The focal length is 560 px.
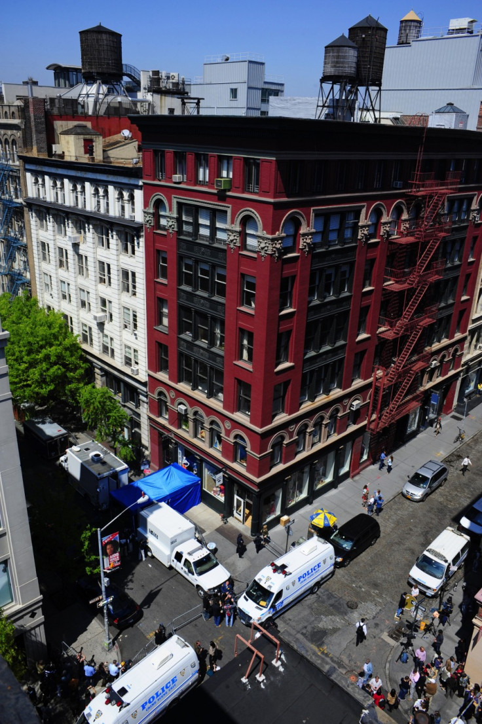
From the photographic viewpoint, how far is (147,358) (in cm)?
4366

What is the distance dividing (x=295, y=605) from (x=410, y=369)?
888 inches

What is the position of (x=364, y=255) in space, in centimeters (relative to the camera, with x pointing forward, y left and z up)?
(3847, -855, 737)

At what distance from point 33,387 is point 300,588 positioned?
84.5 feet

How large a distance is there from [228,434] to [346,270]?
13743mm

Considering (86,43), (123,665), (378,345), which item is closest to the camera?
(123,665)

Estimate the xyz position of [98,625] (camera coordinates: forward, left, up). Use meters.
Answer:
(31.30, 8.03, -14.86)

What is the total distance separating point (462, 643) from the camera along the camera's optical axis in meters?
30.8

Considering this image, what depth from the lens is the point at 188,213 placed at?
120ft

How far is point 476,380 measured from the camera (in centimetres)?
6184

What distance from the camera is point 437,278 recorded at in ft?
147

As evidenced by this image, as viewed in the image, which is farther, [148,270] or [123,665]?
[148,270]

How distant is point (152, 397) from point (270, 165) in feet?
70.3

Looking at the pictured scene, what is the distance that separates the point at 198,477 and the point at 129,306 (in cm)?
1437

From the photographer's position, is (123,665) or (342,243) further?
(342,243)

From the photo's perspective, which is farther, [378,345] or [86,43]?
[86,43]

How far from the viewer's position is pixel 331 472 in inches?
1737

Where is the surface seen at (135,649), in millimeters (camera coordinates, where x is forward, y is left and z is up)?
(29953, 5706, -15527)

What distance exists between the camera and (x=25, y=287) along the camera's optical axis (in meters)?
58.0

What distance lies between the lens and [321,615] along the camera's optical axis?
107ft

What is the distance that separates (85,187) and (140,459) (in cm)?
2300

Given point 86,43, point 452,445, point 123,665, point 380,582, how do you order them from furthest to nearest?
point 86,43 → point 452,445 → point 380,582 → point 123,665

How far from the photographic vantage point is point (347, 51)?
39.2 metres
